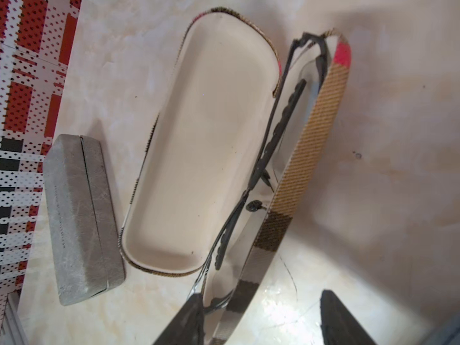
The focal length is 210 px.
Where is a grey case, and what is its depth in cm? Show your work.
Pixel: (88, 263)
Opposite edges: (69, 134), (93, 295)
Size in pixels = √((93 − 69)² + (295 − 134)²) = 163 px
Physical size ≈ 15.9 cm
Distance = focal length × physical size / size in pixels = 210 × 15.9 / 163 = 20.5 cm
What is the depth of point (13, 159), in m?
0.34
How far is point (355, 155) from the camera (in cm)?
12.0
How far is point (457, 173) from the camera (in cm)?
9.9
